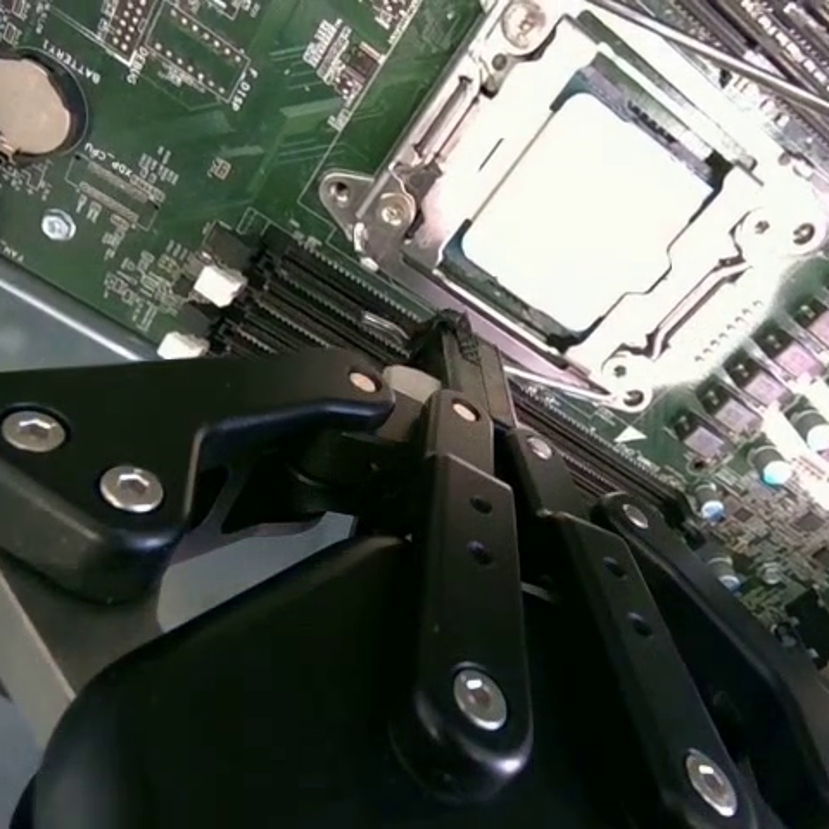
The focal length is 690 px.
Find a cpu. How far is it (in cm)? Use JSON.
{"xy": [593, 190], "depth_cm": 15.0}
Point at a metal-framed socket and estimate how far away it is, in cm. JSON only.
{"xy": [373, 208], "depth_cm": 15.8}
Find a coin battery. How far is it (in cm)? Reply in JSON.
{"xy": [28, 101], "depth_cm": 14.7}
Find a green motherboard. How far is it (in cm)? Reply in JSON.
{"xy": [183, 104], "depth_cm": 15.2}
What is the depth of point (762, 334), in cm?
17.6
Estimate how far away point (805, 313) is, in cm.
17.1
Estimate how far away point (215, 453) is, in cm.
9.1
